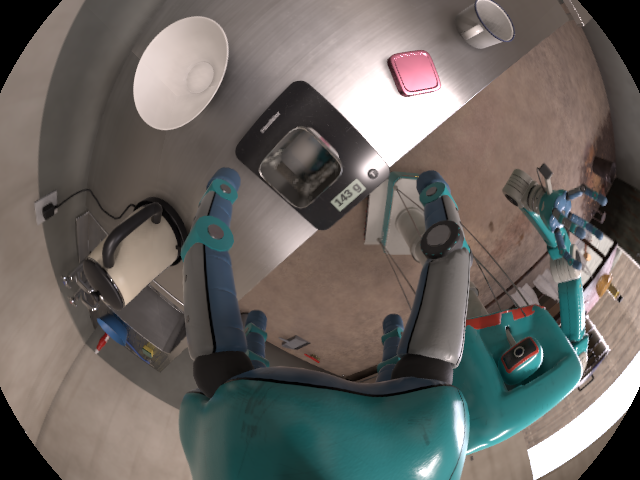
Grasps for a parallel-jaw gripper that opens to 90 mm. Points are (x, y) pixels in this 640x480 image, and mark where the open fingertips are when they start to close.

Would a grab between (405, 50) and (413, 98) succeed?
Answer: Yes

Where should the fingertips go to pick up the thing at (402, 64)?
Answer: [[399, 51], [425, 97]]

